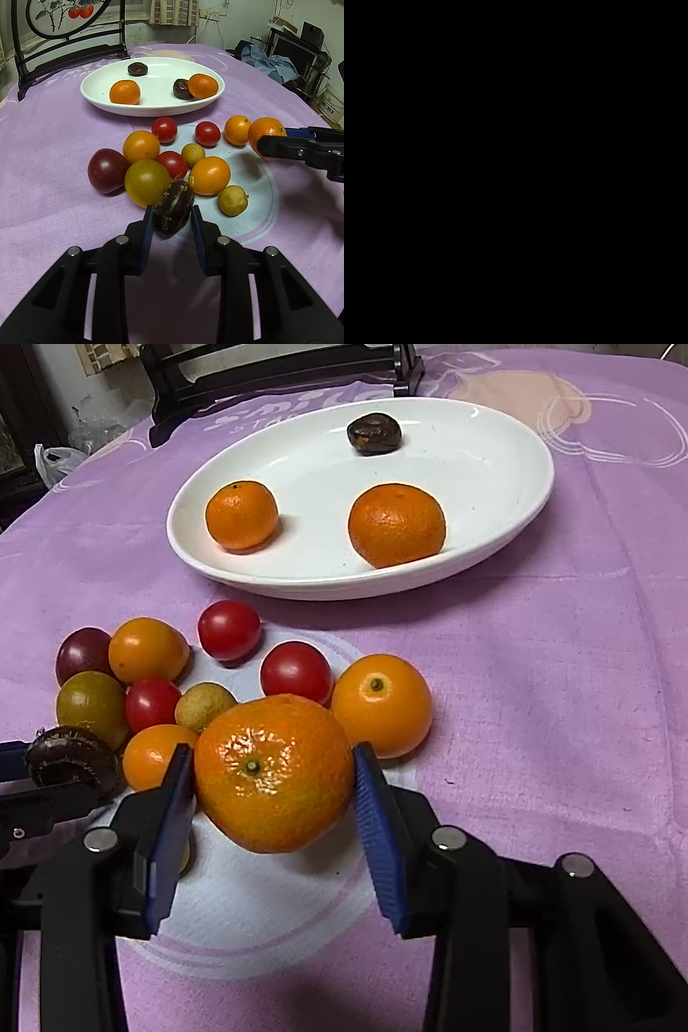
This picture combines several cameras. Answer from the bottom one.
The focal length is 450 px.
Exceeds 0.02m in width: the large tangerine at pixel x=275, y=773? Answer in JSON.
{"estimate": true}
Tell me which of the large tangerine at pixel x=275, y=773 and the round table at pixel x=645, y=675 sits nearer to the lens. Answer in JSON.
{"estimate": "large tangerine"}
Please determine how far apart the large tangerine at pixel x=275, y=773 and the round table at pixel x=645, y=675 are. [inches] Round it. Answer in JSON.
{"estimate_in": 6}
